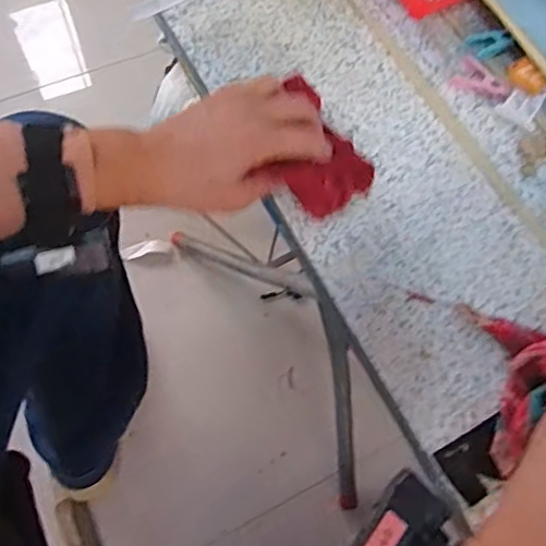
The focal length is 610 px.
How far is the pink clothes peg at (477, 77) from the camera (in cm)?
56.8
